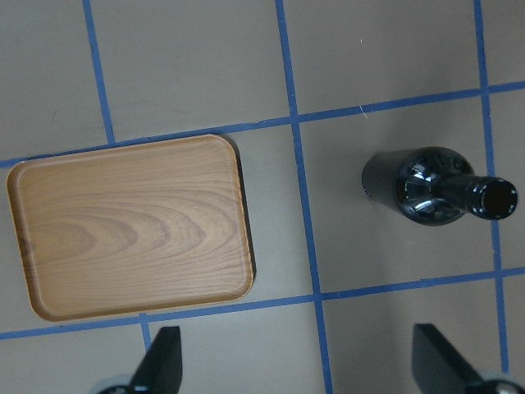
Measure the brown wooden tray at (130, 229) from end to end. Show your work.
Actual span ≈ 31.2 cm
Endpoints: (18, 246), (244, 214)
Apparent span = √((244 − 18)² + (246 − 214)²) = 228 px
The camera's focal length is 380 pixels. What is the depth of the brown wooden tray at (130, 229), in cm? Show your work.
Depth = focal length × actual span / apparent span = 380 × 31.2 / 228 = 52.0 cm
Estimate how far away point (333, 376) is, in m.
0.529
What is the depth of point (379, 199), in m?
0.435
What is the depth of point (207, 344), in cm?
52.9
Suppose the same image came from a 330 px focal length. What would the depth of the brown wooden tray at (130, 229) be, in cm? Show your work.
Depth = focal length × actual span / apparent span = 330 × 31.2 / 228 = 45.2 cm
